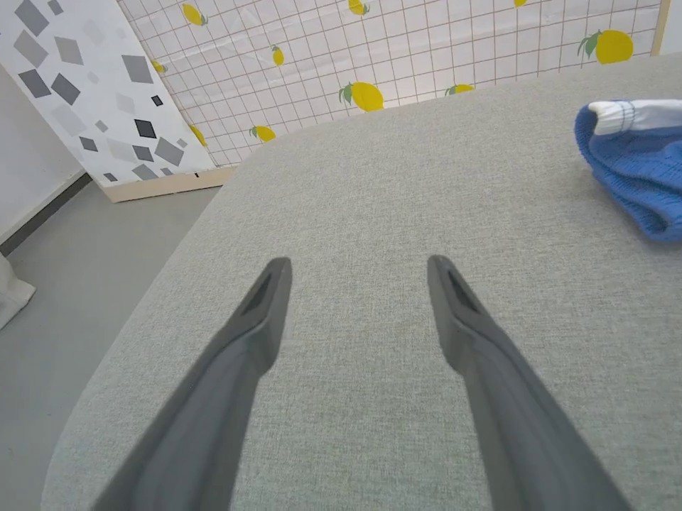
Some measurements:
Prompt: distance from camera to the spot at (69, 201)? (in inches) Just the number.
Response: 65.7

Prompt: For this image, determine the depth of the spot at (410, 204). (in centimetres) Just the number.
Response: 28.9

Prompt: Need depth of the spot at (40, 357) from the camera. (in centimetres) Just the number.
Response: 92.4

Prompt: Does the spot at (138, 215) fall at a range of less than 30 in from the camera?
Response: no

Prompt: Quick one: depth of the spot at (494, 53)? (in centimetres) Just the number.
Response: 81.0

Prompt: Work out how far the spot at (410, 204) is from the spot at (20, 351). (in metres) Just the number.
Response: 1.226

